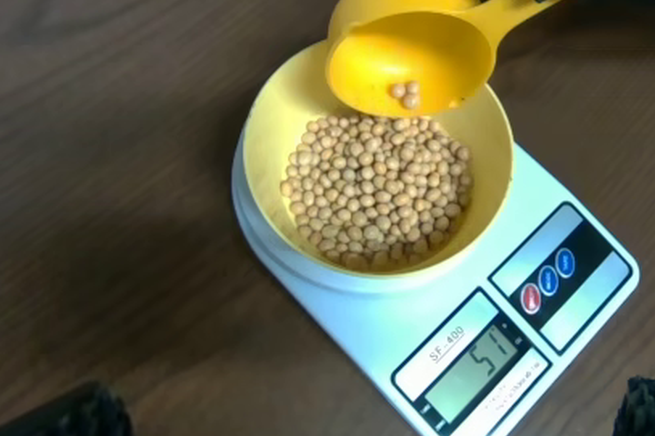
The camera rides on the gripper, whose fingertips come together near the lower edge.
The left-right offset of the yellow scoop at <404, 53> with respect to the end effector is 1 centimetre to the right.
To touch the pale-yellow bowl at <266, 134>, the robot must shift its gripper 5 centimetres to the left, 1 centimetre up and 17 centimetres forward.
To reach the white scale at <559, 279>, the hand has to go right.
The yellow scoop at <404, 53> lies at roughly 21 centimetres from the camera.
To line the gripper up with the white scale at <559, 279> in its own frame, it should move 10 centimetres to the right and 8 centimetres down.
